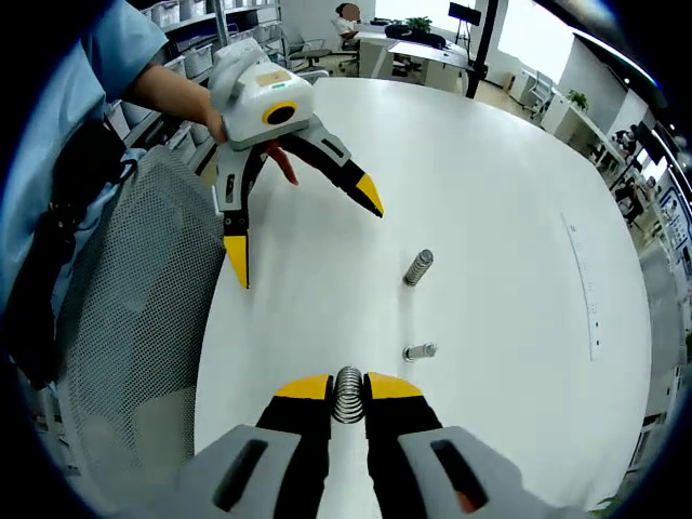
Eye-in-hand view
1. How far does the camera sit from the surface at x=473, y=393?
7.5 in
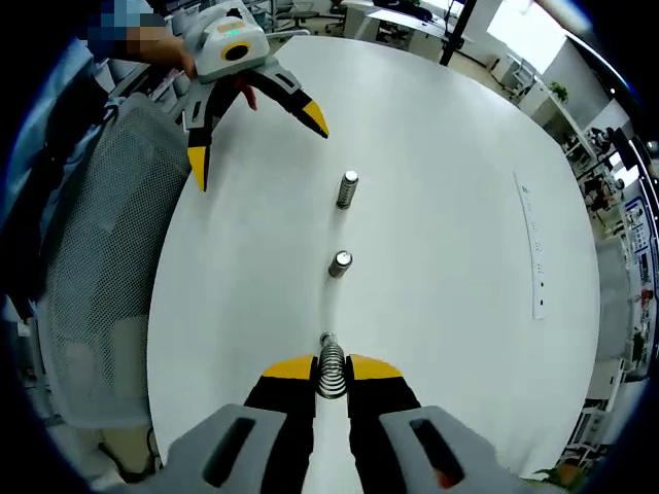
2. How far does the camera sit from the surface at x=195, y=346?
7.5 in
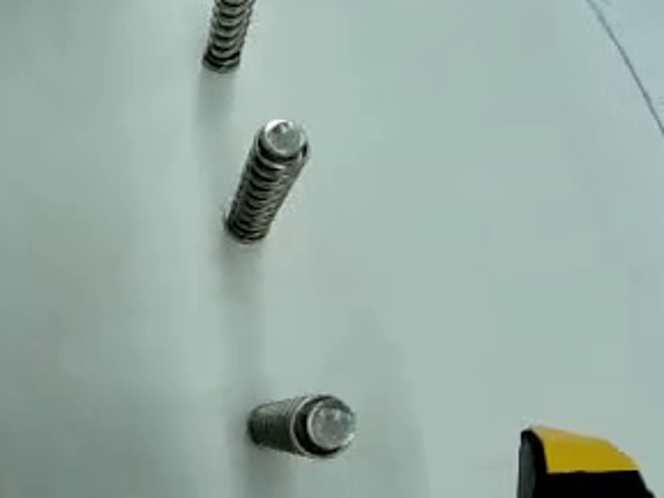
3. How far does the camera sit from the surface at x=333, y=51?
8.8 in
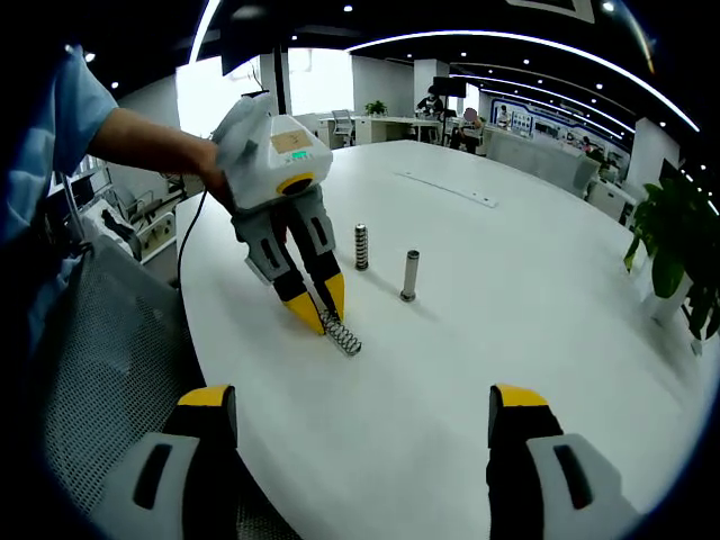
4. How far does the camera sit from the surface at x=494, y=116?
188.3 in
